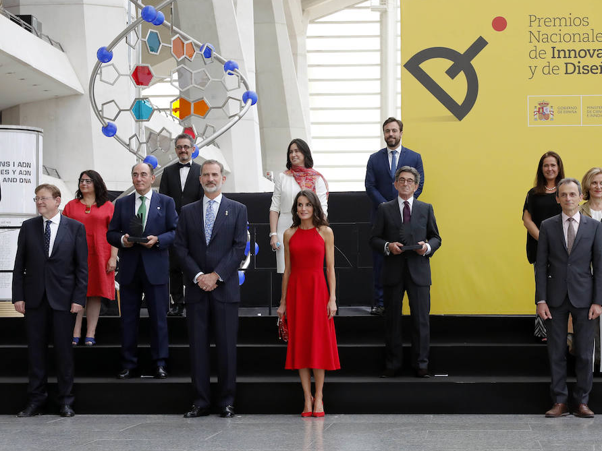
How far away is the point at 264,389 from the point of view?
284 inches

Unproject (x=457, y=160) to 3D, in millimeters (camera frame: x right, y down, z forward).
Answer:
(1440, -595, 8682)

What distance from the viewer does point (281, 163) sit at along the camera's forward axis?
36856mm

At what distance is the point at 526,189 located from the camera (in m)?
8.61

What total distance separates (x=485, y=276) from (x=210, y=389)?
9.47 ft

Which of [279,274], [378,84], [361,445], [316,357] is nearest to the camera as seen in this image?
[361,445]

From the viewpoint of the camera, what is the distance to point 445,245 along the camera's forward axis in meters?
8.63

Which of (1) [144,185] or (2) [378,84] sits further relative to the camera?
(2) [378,84]

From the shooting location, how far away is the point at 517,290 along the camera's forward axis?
861cm

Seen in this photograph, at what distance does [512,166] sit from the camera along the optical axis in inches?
340

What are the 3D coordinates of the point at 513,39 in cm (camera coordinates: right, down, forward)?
(196, -172, 868)

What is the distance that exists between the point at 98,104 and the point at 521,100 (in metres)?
12.1

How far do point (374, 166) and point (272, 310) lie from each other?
2.94 m

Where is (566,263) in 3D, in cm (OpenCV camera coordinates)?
(189, 27, 669)

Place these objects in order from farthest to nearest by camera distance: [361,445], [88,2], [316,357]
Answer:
[88,2], [316,357], [361,445]

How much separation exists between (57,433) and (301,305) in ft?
6.15

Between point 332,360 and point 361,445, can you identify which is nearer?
point 361,445

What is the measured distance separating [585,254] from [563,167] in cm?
163

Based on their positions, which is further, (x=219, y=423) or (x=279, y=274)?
(x=279, y=274)

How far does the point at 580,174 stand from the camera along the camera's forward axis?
8.59 metres

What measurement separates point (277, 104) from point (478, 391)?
29749 millimetres

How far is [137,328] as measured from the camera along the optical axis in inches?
297

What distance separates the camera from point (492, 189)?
8656 mm
